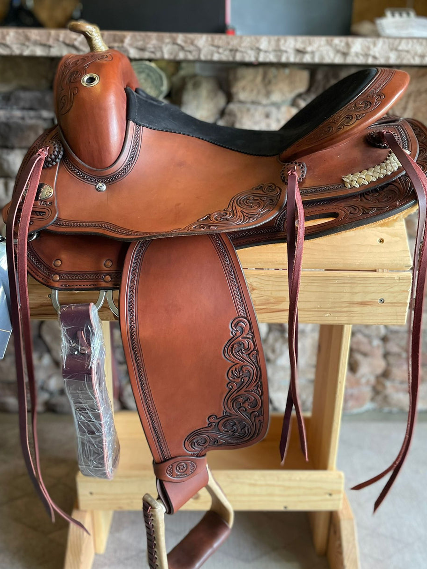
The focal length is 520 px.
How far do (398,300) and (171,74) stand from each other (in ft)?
3.12

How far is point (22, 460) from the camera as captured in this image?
5.10 ft

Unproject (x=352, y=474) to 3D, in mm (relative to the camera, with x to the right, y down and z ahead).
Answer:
(399, 548, 1516)

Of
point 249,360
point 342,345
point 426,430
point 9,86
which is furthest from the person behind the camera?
point 426,430

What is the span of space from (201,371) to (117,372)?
3.43 ft

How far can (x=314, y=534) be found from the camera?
128 cm

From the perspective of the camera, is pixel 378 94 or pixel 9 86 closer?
pixel 378 94

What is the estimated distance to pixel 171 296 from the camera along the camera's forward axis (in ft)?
2.52

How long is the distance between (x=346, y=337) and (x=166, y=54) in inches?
30.5

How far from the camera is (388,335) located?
5.54 ft

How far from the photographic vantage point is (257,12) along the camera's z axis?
4.13ft

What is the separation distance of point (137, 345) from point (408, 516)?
100cm

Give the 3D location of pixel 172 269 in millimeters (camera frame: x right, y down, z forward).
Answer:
(-61, -23, 783)

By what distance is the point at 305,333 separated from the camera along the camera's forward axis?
1.67 m

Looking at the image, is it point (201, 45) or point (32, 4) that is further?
point (32, 4)

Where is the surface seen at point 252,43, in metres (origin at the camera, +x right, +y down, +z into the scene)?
(0.09, -0.56, 1.20)

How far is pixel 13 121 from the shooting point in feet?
4.75

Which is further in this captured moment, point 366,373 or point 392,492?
point 366,373

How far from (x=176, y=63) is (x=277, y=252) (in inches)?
31.5

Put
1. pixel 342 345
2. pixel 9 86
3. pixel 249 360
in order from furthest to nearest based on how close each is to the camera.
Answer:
pixel 9 86, pixel 342 345, pixel 249 360

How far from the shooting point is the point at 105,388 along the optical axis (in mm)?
810

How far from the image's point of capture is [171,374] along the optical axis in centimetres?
78

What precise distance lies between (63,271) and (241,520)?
0.88 m
